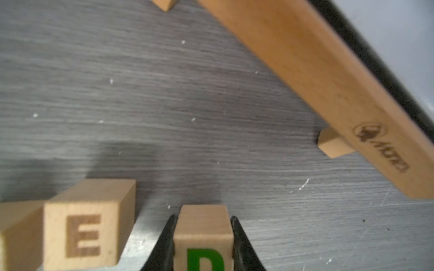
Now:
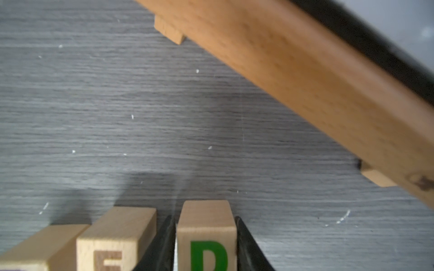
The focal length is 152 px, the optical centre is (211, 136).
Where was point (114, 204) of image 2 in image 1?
[87, 177]
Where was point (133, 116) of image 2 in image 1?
[112, 81]
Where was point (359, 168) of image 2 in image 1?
[316, 143]
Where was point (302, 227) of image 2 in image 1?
[272, 194]
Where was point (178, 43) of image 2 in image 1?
[165, 10]
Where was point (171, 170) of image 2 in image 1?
[153, 140]
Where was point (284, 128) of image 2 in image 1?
[261, 105]
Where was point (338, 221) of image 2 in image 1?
[300, 188]
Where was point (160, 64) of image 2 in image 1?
[144, 29]
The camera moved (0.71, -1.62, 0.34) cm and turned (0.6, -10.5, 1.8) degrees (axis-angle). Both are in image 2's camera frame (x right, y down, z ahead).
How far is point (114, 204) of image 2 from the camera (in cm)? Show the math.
Match in image 1: (87, 177)
Lens distortion: small
With the camera's turn undone = (87, 177) rotated by (-0.6, 10.5, -1.8) degrees = (129, 177)
Shift in y = 177 - 204 = -27 px
Pixels from centre = 177 - 136 = 41 px
Depth = (focal length * move down - pixels from centre * move ahead) / shift = (152 * (-1.62) - 41 * 0.34) / (-27) = (-246.24 - 13.94) / (-27) = -260.18 / (-27) = 9.6 cm
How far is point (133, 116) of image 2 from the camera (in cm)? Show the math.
Match in image 1: (112, 81)
Lens distortion: small
With the camera's turn undone = (112, 81) rotated by (-0.6, 10.5, -1.8) degrees = (147, 90)
Shift in y = 90 - 116 = -26 px
Pixels from centre = 90 - 136 = -46 px
Depth = (focal length * move down - pixels from centre * move ahead) / shift = (152 * (-1.62) - (-46) * 0.34) / (-26) = (-246.24 - (-15.64)) / (-26) = -230.6 / (-26) = 8.9 cm
